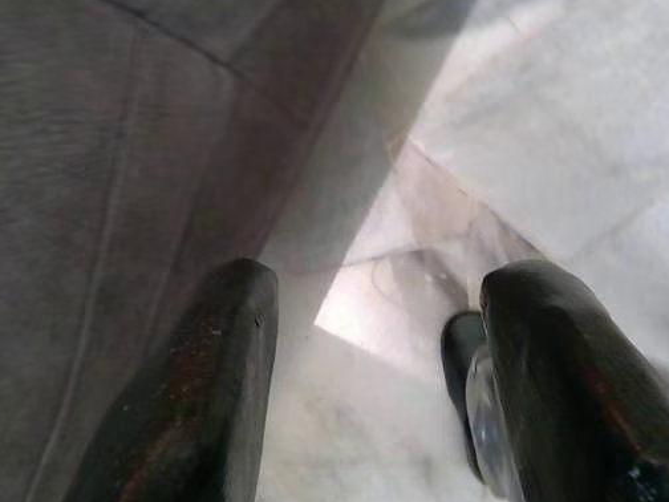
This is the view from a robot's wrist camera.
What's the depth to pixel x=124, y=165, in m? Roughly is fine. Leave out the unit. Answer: 0.26
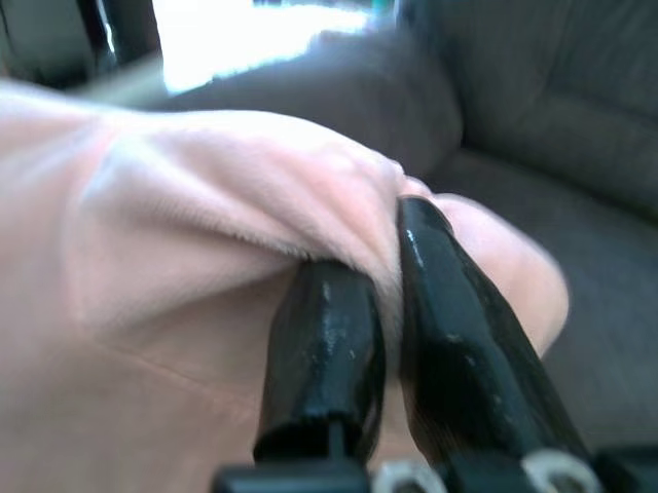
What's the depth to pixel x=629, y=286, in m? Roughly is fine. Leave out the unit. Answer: 0.48
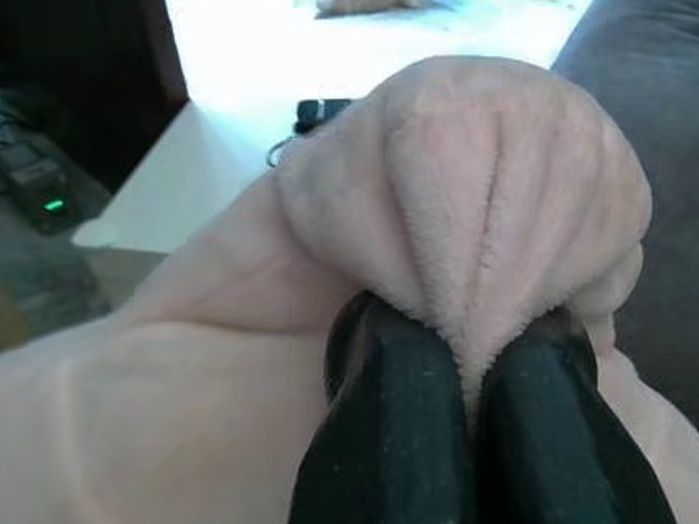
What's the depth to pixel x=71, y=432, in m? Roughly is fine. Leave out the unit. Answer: 0.12
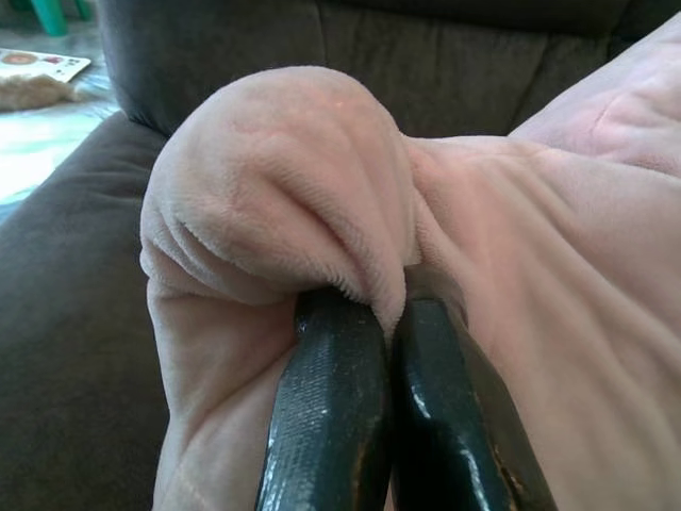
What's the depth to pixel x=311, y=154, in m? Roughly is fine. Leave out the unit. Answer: 0.07
